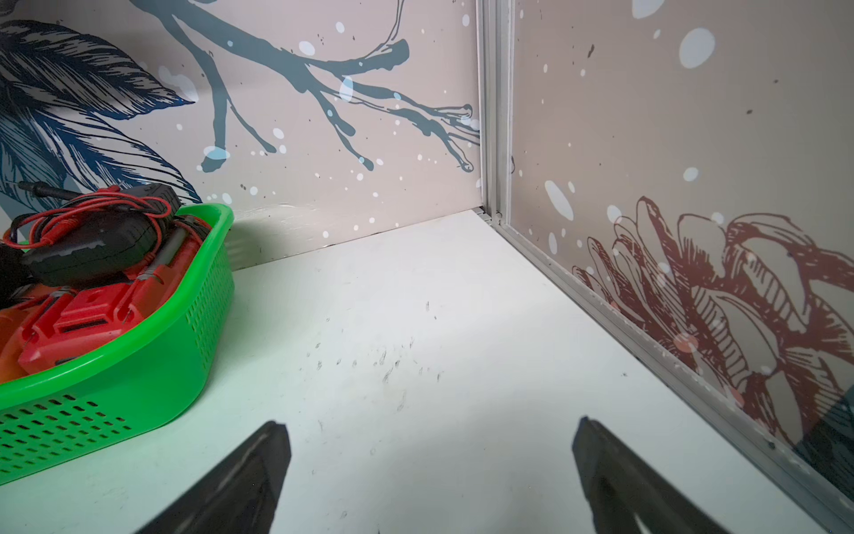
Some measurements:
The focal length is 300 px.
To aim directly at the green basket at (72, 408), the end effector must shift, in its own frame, down.
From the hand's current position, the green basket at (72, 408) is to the left.
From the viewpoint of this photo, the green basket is 194 mm away.
